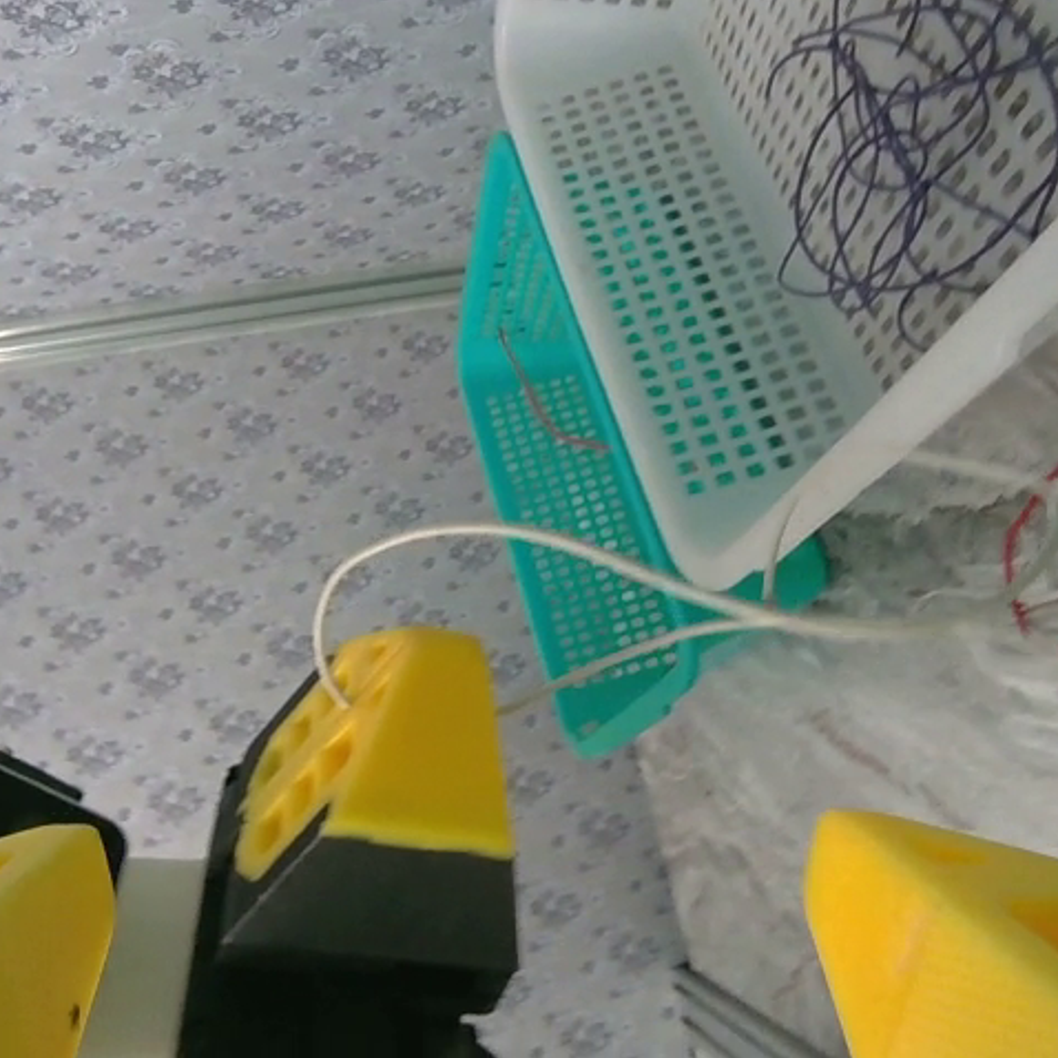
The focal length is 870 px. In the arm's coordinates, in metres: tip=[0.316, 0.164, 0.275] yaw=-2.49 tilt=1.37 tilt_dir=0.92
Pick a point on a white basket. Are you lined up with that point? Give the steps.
White basket: pixel (658, 153)
Spot straight below the gripper: right of the picture
Gap right in the picture ~ -0.394 m
Gap up in the picture ~ -0.055 m
Picture right, in the arm's axes = (cos(yaw), sin(yaw)) = (cos(-2.49), sin(-2.49)) = (-0.795, -0.606)
Picture up, in the arm's axes = (-sin(yaw), cos(yaw)) = (0.606, -0.795)
Move = gap right * picture right + gap up * picture up = -0.394 * (-0.795, -0.606) + (-0.055) * (0.606, -0.795) = (0.280, 0.282) m
Target = tip + move = (0.316, 0.164) + (0.280, 0.282) = (0.596, 0.446) m
Length of the move = sqrt(0.280**2 + 0.282**2) = 0.397 m
Lined up (within 0.02 m)? 0.397 >= 0.02, so no
